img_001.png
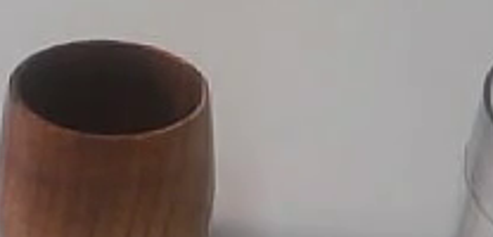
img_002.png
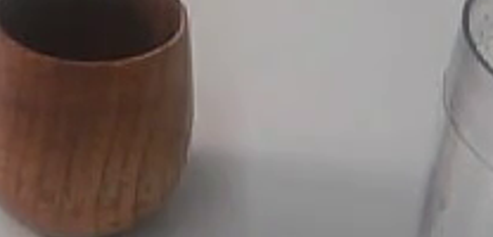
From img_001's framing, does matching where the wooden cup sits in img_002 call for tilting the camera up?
no

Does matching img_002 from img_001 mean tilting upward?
no

